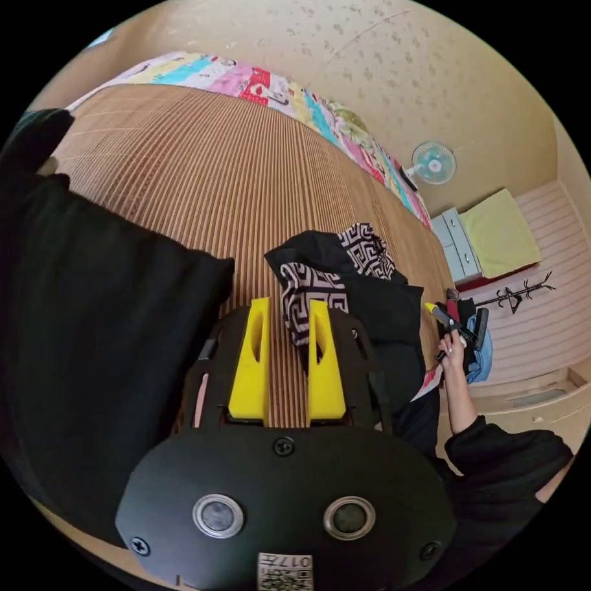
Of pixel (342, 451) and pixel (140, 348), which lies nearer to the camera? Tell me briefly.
The closer one is pixel (342, 451).

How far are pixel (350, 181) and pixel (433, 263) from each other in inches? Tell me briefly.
It's about 31.8 inches.

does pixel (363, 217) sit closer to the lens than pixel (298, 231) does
Nope.

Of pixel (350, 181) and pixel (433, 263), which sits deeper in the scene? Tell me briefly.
Pixel (433, 263) is the more distant one.

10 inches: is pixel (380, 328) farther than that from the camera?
Yep.

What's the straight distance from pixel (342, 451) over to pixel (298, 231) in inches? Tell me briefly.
14.2 inches

